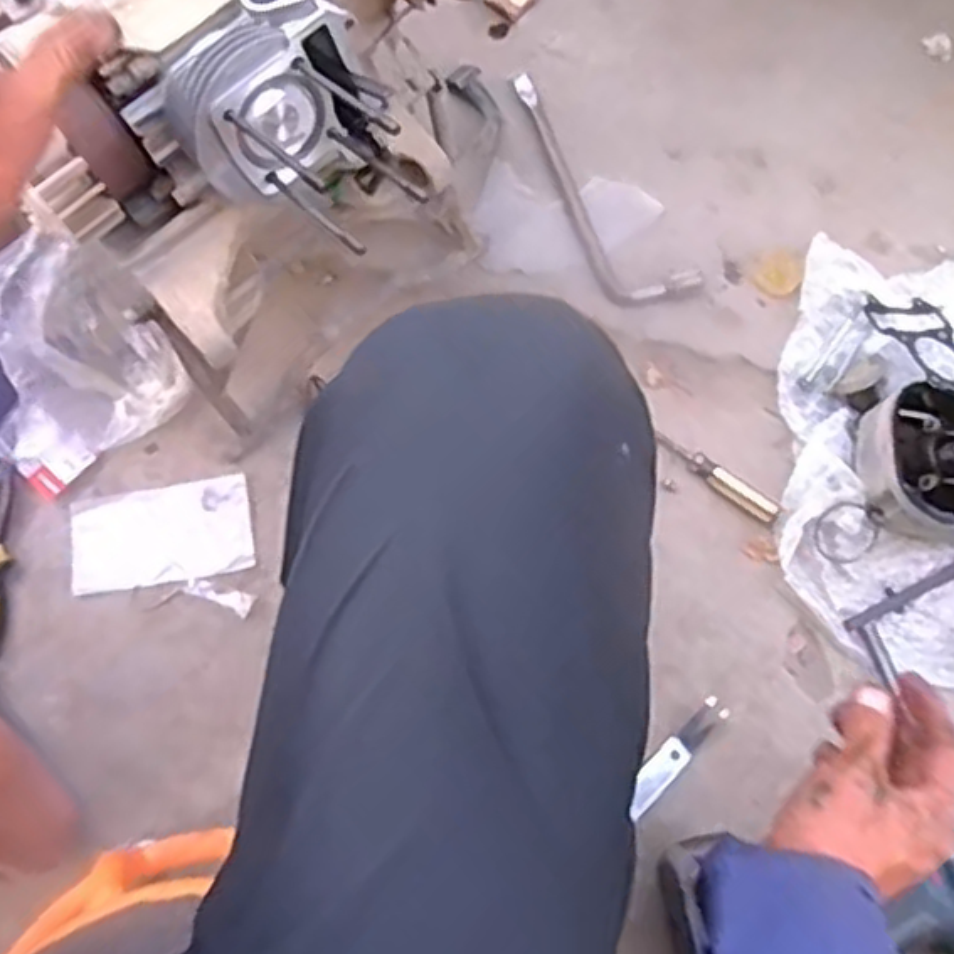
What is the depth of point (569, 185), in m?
0.912
